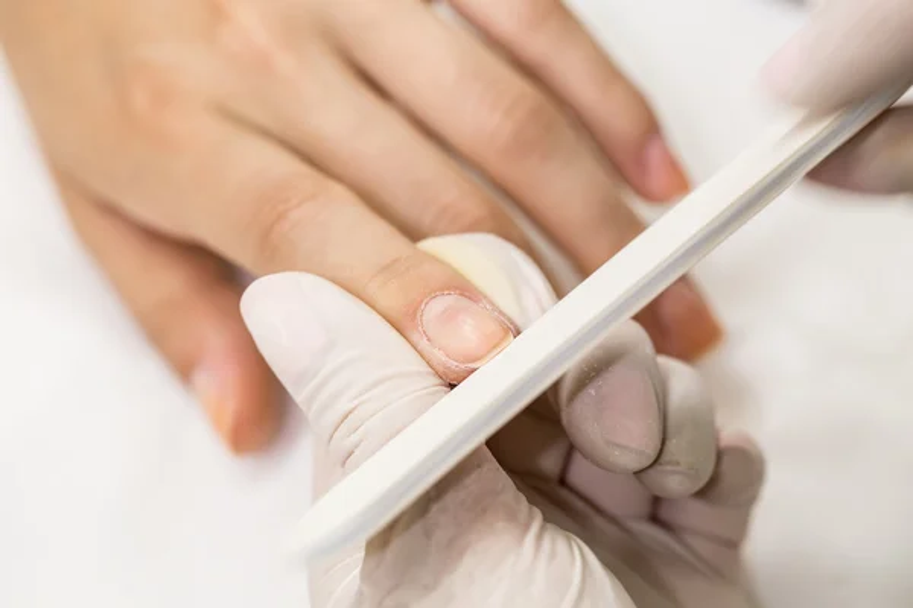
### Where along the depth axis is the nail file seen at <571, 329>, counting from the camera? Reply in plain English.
0.220 meters, roughly.

